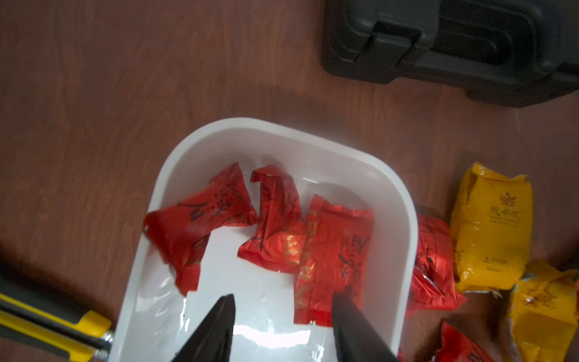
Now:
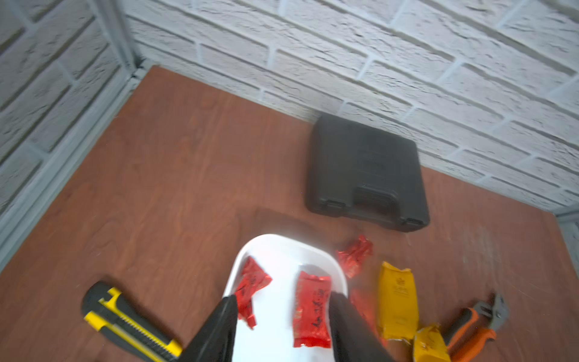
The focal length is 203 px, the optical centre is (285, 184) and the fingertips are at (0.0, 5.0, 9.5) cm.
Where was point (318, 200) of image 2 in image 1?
[354, 27]
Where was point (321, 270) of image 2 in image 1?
[357, 198]
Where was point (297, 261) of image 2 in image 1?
[307, 174]
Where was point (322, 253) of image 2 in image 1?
[364, 160]
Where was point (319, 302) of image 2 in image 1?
[352, 259]
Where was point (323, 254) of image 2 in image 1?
[367, 160]
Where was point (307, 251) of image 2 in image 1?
[329, 154]
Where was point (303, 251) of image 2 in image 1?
[319, 154]
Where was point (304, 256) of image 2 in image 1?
[322, 166]
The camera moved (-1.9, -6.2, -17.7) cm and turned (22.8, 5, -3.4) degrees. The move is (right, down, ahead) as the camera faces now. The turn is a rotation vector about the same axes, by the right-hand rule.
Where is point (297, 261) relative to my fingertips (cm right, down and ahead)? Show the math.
Match in image 1: (307, 174)
Lens distortion: small
With the camera's turn undone = (307, 174) rotated by (-22.8, -5, 3.4) degrees = (288, 259)
Disparity in x = 288 - 297 = -9 px, too small to triangulate
Estimated depth ≈ 35.2 cm
Right of the camera ≈ 2.1 cm
Down from the camera ≈ 12.5 cm
From the fingertips = (right, down, depth) - fingertips = (2.1, 12.5, 35.2) - (0.0, 5.0, 9.5) = (2.1, 7.5, 25.7) cm
Between the fingers? no
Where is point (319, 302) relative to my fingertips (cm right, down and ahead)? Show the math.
Match in image 1: (352, 259)
Lens distortion: small, but non-square pixels can throw off triangulation
Estimated depth ≈ 30.6 cm
Right of the camera ≈ 5.1 cm
Down from the camera ≈ 16.6 cm
From the fingertips = (right, down, depth) - fingertips = (5.1, 16.6, 30.6) - (0.0, 5.0, 9.5) = (5.1, 11.6, 21.1) cm
Between the fingers? no
